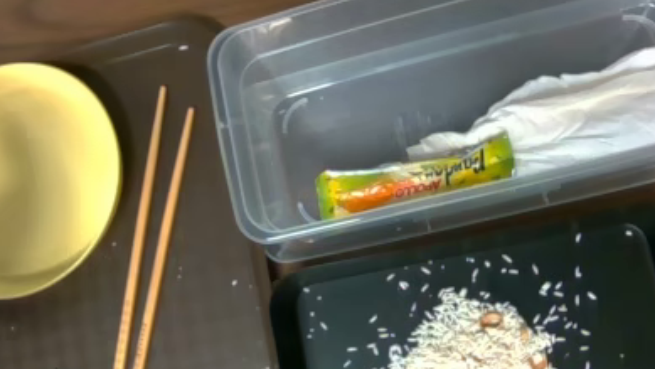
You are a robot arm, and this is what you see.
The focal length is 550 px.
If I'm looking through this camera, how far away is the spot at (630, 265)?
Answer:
The spot at (630, 265) is at a depth of 358 millimeters.
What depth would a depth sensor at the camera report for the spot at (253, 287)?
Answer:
The depth of the spot at (253, 287) is 398 millimeters.
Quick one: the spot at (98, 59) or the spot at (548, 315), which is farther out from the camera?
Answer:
For the spot at (548, 315) versus the spot at (98, 59), the deeper object is the spot at (98, 59).
